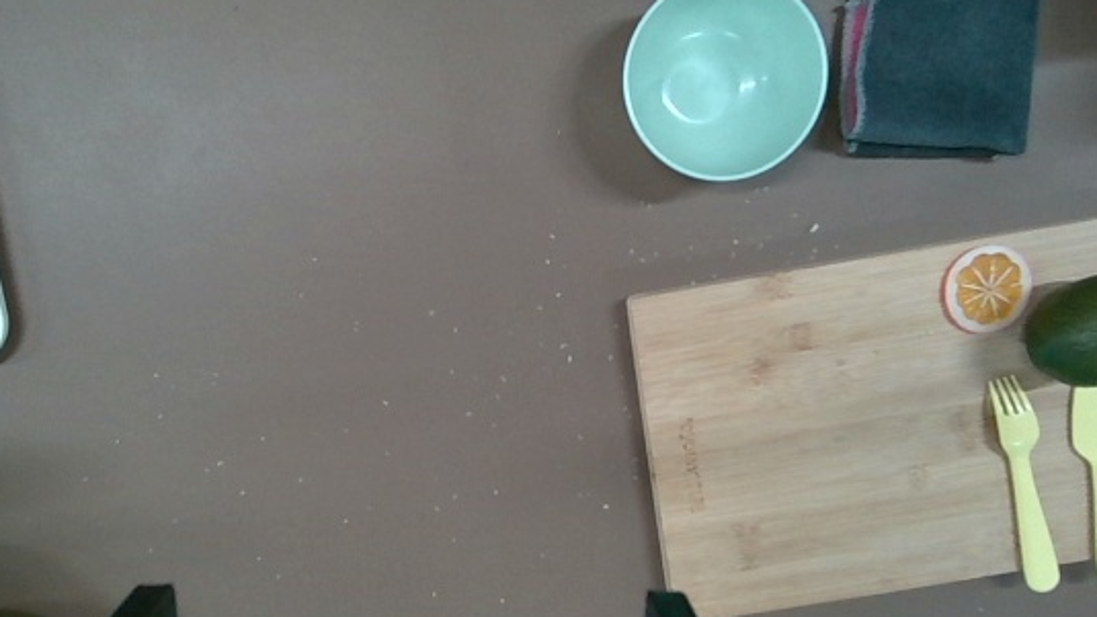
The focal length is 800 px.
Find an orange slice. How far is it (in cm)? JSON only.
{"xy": [987, 281], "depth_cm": 51.5}
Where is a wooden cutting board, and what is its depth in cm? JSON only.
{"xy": [827, 462], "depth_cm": 54.0}
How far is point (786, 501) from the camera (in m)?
0.545
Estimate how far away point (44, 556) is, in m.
0.578
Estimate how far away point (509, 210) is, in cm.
53.1
